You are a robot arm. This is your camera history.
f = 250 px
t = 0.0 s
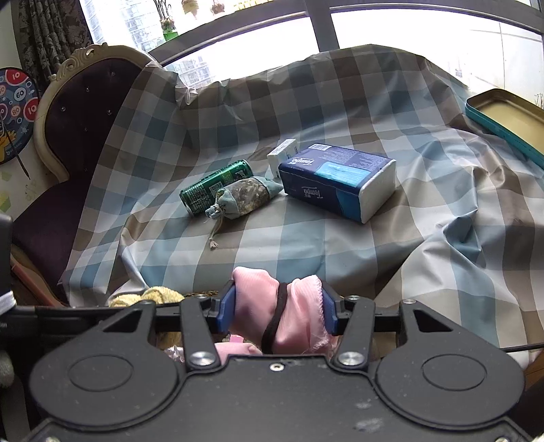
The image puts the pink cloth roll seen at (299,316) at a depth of 4.4 inches.
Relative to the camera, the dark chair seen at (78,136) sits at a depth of 23.7 inches.
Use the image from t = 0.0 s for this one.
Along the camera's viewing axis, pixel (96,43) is 22.2 inches out.
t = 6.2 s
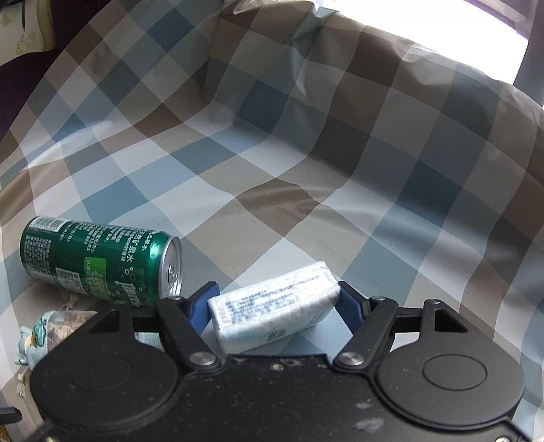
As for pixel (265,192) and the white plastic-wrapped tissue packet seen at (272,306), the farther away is pixel (265,192).
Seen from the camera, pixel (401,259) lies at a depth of 8.8 inches.
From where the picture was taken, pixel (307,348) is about 5.8 inches away.
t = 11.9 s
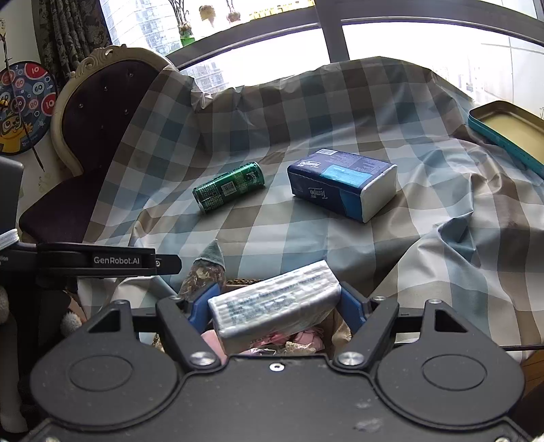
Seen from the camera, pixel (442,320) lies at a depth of 2.9 inches.
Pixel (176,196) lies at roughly 24.9 inches from the camera.
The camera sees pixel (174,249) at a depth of 17.2 inches.
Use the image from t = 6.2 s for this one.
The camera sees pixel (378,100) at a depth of 9.5 inches.
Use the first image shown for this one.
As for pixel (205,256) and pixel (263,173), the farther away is pixel (263,173).
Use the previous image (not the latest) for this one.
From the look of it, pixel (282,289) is 4.8 inches from the camera.
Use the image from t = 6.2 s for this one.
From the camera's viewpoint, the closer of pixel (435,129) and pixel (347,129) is pixel (435,129).
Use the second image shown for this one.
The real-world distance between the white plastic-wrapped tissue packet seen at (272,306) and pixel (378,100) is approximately 9.5 inches.
